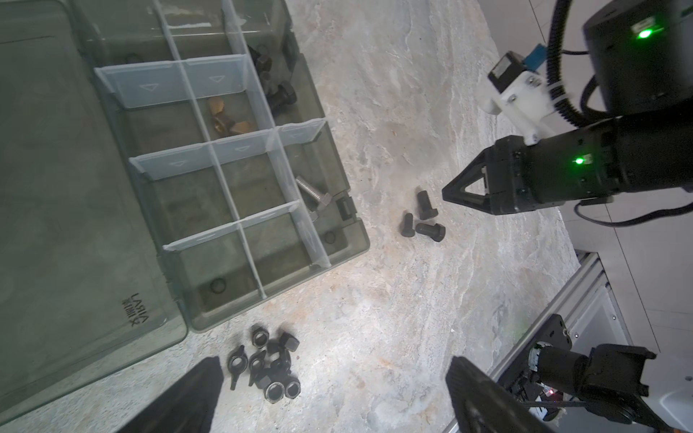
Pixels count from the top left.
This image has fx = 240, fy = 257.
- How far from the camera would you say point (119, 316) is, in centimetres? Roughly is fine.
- About 23 centimetres.
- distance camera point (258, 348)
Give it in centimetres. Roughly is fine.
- About 26 centimetres.
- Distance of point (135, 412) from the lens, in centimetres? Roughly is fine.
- About 22 centimetres.
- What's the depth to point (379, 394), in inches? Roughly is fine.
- About 13 inches.
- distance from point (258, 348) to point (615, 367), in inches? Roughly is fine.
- About 19 inches.
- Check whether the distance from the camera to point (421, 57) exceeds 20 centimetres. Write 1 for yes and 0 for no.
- 1
